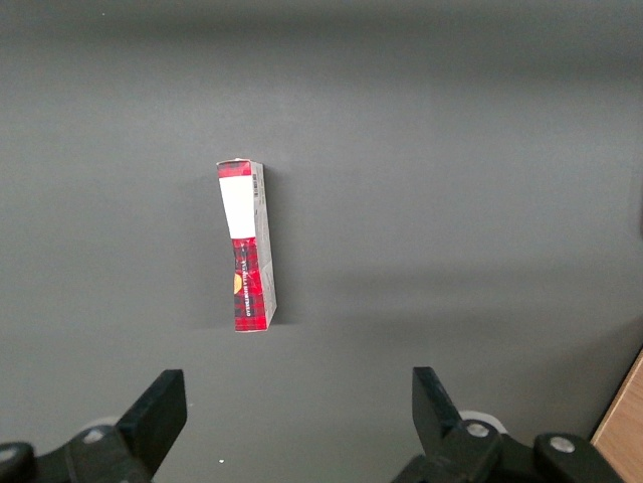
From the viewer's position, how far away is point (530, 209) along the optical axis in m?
0.534

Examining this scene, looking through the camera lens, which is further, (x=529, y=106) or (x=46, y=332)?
(x=46, y=332)

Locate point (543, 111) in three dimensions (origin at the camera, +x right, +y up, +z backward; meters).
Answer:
(0.288, 0.179, -0.511)

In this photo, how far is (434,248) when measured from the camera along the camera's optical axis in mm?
544

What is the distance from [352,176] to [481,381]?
36.2 centimetres

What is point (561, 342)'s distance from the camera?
567 millimetres

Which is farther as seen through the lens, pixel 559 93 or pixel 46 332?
pixel 46 332

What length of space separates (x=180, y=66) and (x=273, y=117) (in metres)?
0.135

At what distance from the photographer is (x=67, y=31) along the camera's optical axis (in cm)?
49.1

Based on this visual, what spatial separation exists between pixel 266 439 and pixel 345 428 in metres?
0.123

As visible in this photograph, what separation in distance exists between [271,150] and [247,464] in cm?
48.2

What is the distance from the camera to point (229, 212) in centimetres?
45.3

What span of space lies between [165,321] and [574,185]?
60.4 centimetres

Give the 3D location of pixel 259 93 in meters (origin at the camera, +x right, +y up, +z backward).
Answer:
(-0.084, 0.200, -0.506)

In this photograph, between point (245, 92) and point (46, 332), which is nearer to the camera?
point (245, 92)

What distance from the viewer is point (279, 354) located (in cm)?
57.2

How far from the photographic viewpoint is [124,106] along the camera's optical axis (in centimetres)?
50.7

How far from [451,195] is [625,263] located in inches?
10.67

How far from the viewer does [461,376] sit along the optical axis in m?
0.583

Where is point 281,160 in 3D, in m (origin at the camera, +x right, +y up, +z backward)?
(-0.057, 0.115, -0.522)

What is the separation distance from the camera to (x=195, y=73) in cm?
50.2
